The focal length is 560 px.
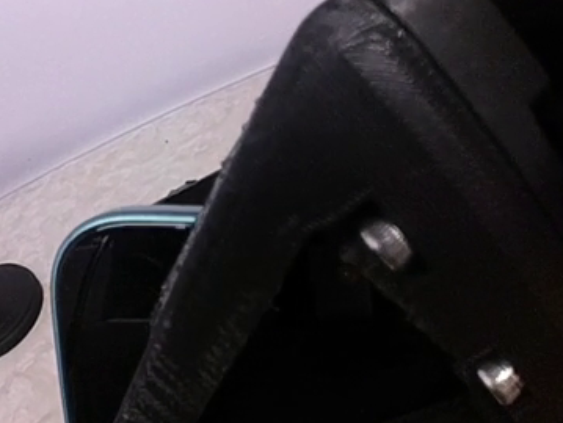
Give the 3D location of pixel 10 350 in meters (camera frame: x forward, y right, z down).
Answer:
(0.443, -0.243, 0.120)

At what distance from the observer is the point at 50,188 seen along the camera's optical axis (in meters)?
0.617

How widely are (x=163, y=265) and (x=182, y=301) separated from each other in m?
0.019

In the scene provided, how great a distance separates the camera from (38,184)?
0.634 metres

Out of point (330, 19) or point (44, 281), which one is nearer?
point (330, 19)

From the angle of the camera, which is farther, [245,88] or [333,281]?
[245,88]

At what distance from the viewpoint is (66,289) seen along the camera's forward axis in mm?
78

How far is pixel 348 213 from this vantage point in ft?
0.171

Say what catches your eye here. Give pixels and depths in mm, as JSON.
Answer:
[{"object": "phone", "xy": [108, 304], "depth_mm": 79}]

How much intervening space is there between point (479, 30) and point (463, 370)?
34 mm

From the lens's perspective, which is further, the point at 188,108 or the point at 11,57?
the point at 188,108

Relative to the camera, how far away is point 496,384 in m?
0.053

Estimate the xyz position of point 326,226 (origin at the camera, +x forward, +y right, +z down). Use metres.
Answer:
(0.053, 0.004, 0.001)

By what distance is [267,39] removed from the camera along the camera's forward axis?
73.6 cm

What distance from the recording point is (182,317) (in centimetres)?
6.1

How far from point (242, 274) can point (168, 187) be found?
52.8 centimetres

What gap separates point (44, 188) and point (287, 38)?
382 mm

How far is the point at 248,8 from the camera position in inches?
27.46
